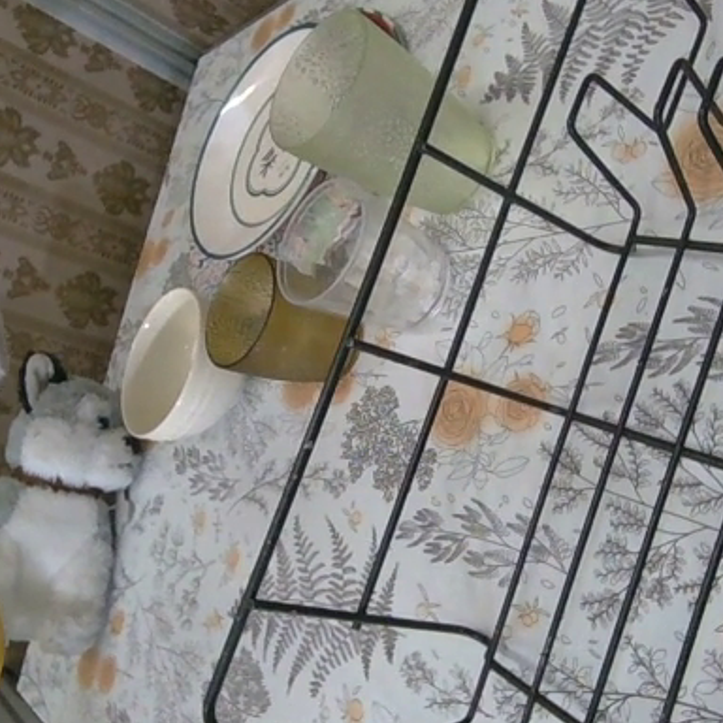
Relative to the gripper, the brown cup is on the left.
The forward distance from the fingertips along the gripper's axis to the brown cup is 30.0 cm.
